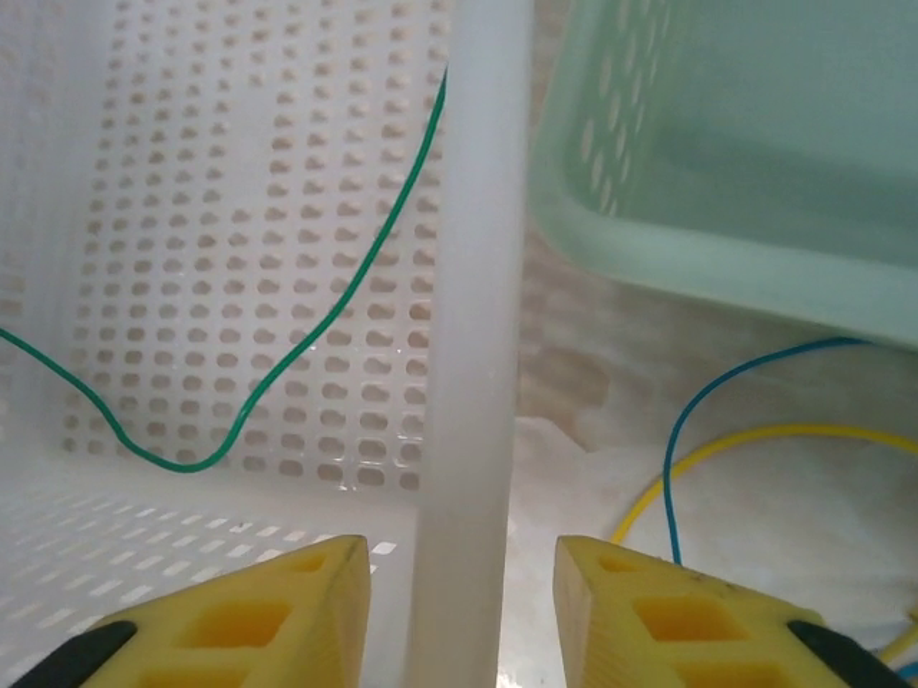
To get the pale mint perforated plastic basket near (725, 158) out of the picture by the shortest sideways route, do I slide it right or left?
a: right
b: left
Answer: a
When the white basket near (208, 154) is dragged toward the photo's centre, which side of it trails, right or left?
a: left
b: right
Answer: a
